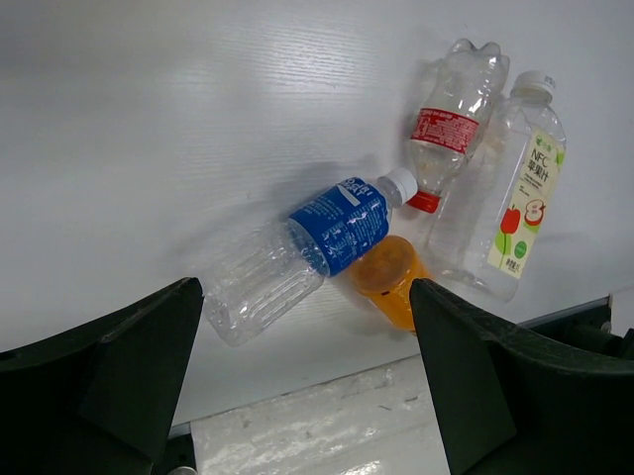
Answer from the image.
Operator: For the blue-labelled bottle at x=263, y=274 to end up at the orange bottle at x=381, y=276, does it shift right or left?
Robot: Right.
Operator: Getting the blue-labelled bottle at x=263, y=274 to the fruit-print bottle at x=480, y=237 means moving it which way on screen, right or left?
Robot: Right.
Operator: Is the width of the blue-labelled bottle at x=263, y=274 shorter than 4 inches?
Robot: Yes.
